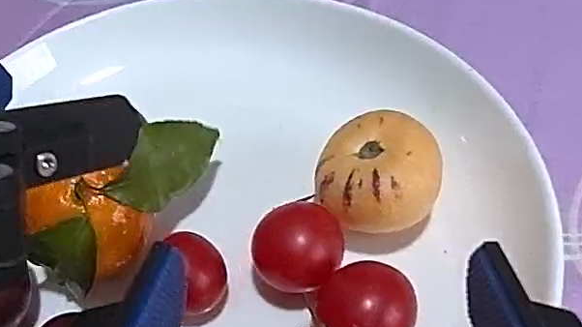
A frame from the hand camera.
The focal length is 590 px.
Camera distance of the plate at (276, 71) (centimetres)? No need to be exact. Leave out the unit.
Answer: 28
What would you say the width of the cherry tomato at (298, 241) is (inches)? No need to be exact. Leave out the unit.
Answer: 1
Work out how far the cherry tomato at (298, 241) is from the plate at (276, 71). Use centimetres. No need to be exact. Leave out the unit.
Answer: 11
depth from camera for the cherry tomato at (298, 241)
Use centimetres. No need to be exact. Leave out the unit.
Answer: 18
